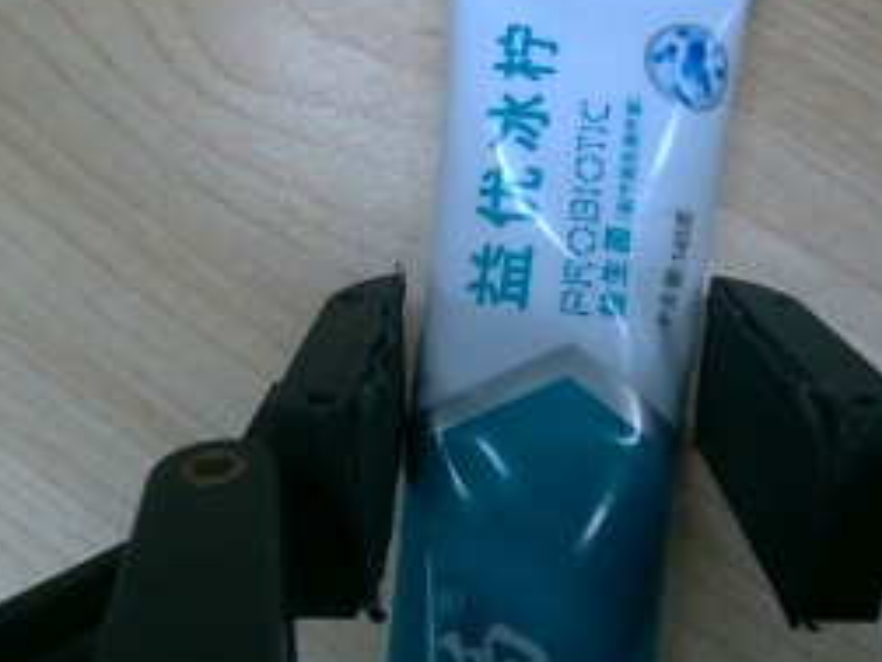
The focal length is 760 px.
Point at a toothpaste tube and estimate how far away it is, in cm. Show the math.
Position in the image: (572, 323)
Opposite edges: (426, 301), (698, 325)
Size in pixels = √((698 - 426)² + (325 - 301)²) = 273 px
True size ≈ 3.1 cm
Distance from the camera = focal length · true size / size in pixels = 760 · 3.1 / 273 = 8.6 cm
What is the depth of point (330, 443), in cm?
6.7
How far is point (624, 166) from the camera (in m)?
0.098
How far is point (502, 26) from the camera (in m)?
0.101
